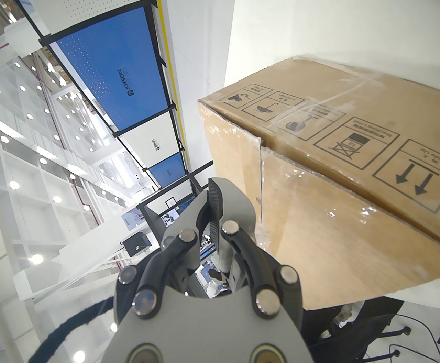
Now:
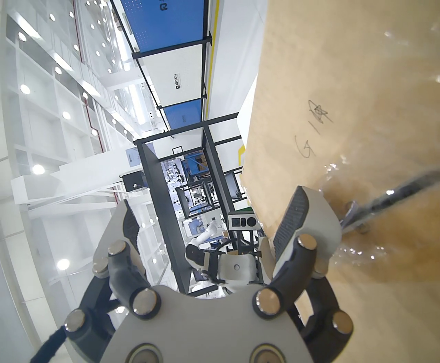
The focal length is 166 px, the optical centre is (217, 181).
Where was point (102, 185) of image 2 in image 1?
[104, 258]
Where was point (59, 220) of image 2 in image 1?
[66, 309]
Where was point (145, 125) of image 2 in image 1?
[134, 188]
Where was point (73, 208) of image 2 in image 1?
[78, 293]
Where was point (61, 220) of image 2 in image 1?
[68, 310]
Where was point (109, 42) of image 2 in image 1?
[86, 125]
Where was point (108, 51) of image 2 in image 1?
[86, 134]
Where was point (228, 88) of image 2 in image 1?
[201, 136]
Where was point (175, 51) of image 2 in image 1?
[148, 119]
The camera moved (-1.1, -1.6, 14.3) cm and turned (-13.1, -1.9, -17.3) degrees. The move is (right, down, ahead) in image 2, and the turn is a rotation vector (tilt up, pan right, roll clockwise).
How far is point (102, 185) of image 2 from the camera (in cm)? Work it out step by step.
Same point in image 1: (104, 258)
Lens distortion: small
With the camera's turn undone = (104, 258) rotated by (13.1, 1.9, 17.3) degrees = (106, 182)
Disparity in x = 106 - 102 = 4 px, too small to triangulate
Depth by eye: about 335.6 cm
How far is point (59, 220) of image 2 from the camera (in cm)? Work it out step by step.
Same point in image 1: (66, 309)
Lens distortion: too large to triangulate
Depth by eye: about 299.6 cm
